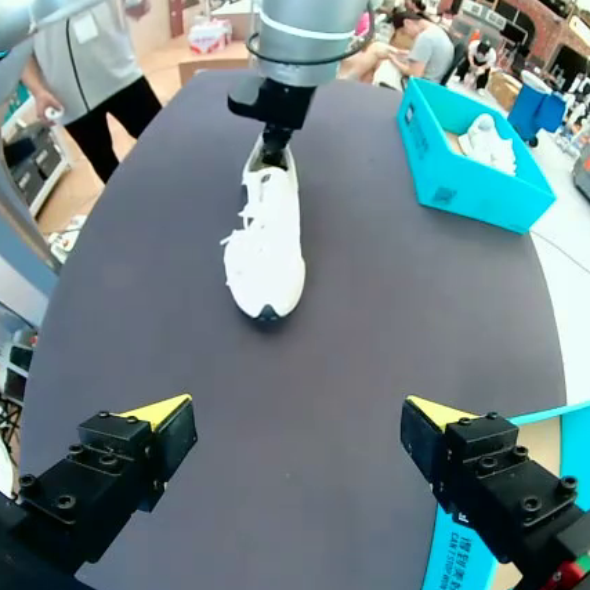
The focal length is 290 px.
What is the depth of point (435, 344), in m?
0.399
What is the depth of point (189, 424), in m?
0.101
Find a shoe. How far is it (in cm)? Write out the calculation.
Pixel: (264, 239)
Edges: (231, 232), (300, 226)
Span in pixels = sqrt((300 - 231)**2 + (232 - 226)**2) = 69 px
Real span ~ 9.1 cm
Depth = focal length * real span / span in pixels = 290 * 9.1 / 69 = 38.2 cm
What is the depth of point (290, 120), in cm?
32.3
